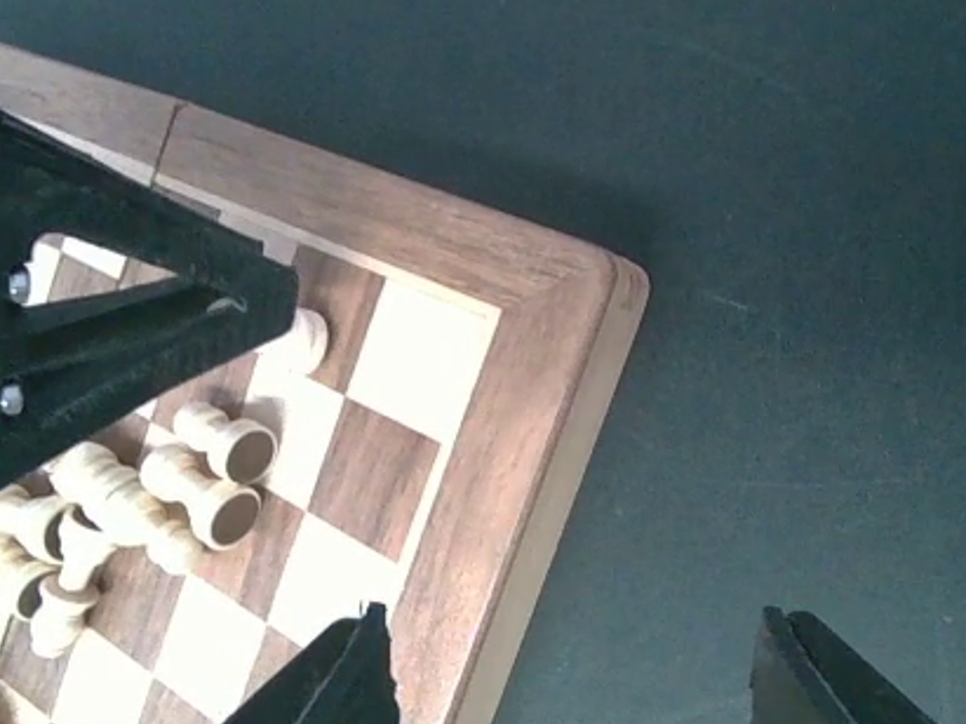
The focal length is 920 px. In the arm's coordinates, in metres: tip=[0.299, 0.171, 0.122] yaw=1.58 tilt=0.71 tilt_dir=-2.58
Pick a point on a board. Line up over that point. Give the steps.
Board: at (438, 440)
Where the gripper would land: (788, 559)
Error right in the image ≈ -0.074 m
Error up in the image ≈ 0.026 m
Image right, in the arm's axes = (cos(yaw), sin(yaw)) = (cos(1.58), sin(1.58)) = (-0.009, 1.000)
Image up, in the arm's axes = (-sin(yaw), cos(yaw)) = (-1.000, -0.009)
Move = error right · image right + error up · image up = -0.074 · (-0.009, 1.000) + 0.026 · (-1.000, -0.009) = (-0.025, -0.074) m
Target = tip + move = (0.299, 0.171) + (-0.025, -0.074) = (0.274, 0.097) m
Length of the move = √((-0.025)² + (-0.074)²) = 0.078 m
Lined up already (within 0.02 m)? 0.078 ≥ 0.02, so no
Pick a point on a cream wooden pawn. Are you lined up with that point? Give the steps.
Cream wooden pawn: at (222, 506)
Where the gripper would land: (788, 559)
Error right in the image ≈ -0.127 m
Error up in the image ≈ 0.010 m
Image right, in the arm's axes = (cos(yaw), sin(yaw)) = (cos(1.58), sin(1.58)) = (-0.009, 1.000)
Image up, in the arm's axes = (-sin(yaw), cos(yaw)) = (-1.000, -0.009)
Move = error right · image right + error up · image up = -0.127 · (-0.009, 1.000) + 0.010 · (-1.000, -0.009) = (-0.009, -0.127) m
Target = tip + move = (0.299, 0.171) + (-0.009, -0.127) = (0.290, 0.044) m
Length of the move = √((-0.009)² + (-0.127)²) = 0.127 m
Lined up (within 0.02 m)? 0.127 ≥ 0.02, so no
